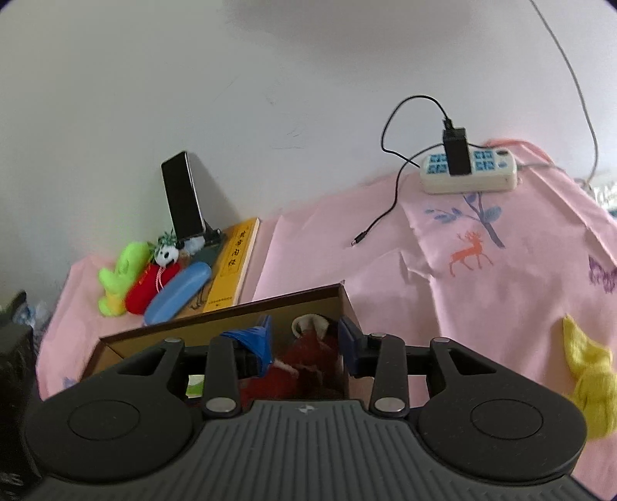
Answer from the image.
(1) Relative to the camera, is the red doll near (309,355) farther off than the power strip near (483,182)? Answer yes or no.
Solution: no
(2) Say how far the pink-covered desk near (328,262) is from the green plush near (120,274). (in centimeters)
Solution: about 44.9 cm
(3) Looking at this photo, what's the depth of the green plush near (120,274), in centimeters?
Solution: about 52.3 cm
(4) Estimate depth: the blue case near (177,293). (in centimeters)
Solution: about 43.6 cm
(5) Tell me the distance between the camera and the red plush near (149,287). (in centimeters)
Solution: about 50.6 cm
